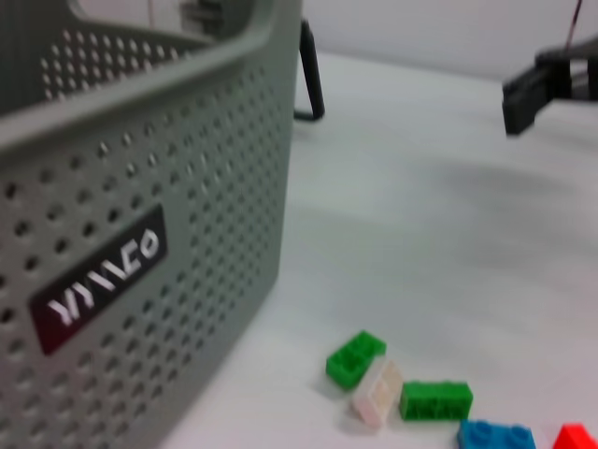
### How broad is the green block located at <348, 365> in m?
0.017 meters

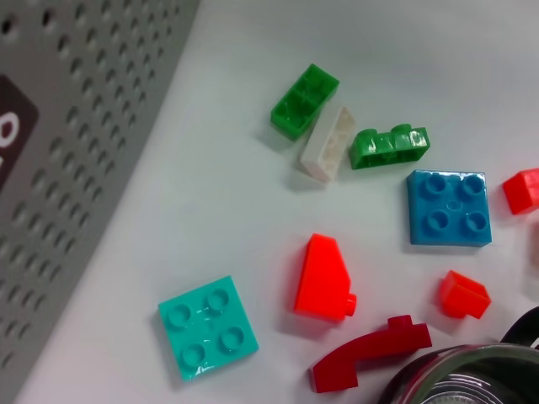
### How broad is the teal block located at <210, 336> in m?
0.031 meters

